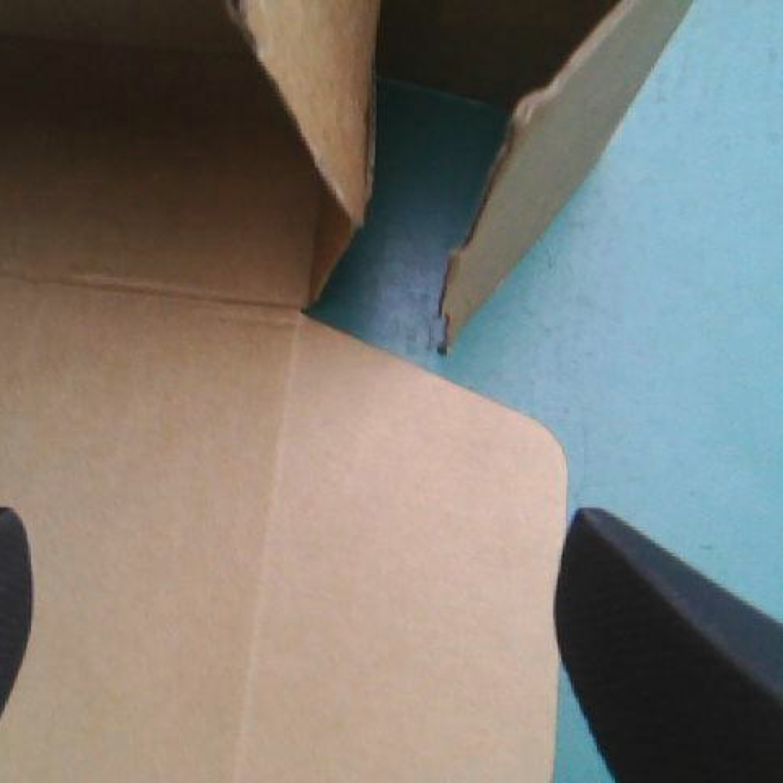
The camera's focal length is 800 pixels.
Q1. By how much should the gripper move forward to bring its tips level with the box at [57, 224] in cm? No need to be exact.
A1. 21cm

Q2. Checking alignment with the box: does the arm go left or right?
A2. left

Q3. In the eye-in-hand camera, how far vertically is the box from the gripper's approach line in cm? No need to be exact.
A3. up: 1cm

